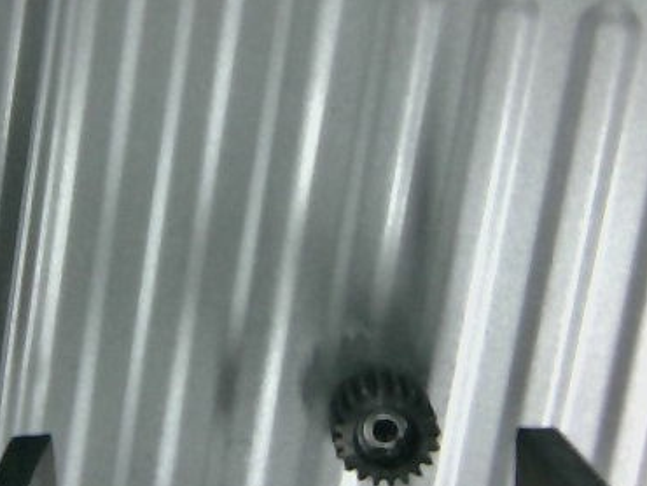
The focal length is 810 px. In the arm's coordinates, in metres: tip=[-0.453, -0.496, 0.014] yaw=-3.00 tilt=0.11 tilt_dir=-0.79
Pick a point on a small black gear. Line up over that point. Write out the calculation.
Small black gear: pixel (382, 415)
Going straight down, the gripper lands at: (280, 424)
Offset right in the picture ≈ 0.021 m
Offset up in the picture ≈ 0.005 m
Picture right, in the arm's axes = (cos(yaw), sin(yaw)) = (cos(-3.00), sin(-3.00)) = (-0.990, -0.141)
Picture up, in the arm's axes = (-sin(yaw), cos(yaw)) = (0.141, -0.990)
Move = offset right × picture right + offset up × picture up = 0.021 × (-0.990, -0.141) + 0.005 × (0.141, -0.990) = (-0.020, -0.008) m
Target = tip + move = (-0.453, -0.496) + (-0.020, -0.008) = (-0.473, -0.504) m
Distance to move = √((-0.020)² + (-0.008)²) = 0.022 m
Lined up before the move (within 0.02 m)? 0.022 ≥ 0.02, so no
